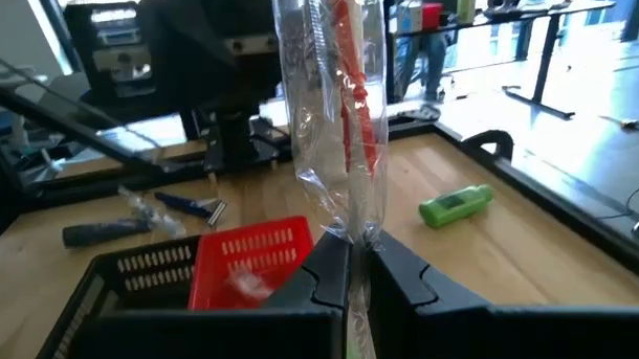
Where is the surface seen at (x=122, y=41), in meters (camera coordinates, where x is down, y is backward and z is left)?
(-0.070, -0.171, 0.100)

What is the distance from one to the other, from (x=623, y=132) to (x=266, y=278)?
2.943 meters

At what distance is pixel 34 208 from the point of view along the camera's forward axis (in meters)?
0.549

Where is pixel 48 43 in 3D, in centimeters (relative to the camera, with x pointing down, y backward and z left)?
(-109.9, -273.9, 218.6)

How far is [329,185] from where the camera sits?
0.089 meters

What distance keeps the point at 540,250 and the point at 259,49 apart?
356 millimetres

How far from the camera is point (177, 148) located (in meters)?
0.688

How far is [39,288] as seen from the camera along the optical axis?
0.398 meters

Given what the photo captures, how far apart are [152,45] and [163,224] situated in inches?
13.45

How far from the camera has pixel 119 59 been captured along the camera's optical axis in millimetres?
175

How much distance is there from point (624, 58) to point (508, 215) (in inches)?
182.80

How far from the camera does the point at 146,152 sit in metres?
0.687

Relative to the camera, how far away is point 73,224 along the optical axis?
507 mm

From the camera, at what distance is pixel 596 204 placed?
5.508 feet

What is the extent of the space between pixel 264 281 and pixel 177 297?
0.096 meters

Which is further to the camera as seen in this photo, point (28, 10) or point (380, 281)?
point (28, 10)

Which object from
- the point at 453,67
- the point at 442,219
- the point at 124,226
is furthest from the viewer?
the point at 453,67

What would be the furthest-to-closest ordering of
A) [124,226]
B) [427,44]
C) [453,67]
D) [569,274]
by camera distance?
1. [453,67]
2. [427,44]
3. [124,226]
4. [569,274]

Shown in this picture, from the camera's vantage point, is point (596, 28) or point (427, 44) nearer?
point (427, 44)

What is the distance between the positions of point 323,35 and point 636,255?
40.8 centimetres

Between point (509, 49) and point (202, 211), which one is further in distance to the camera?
point (509, 49)

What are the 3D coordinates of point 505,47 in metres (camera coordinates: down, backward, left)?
(-1.413, -3.555, -1.990)

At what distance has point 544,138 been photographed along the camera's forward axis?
2350 millimetres
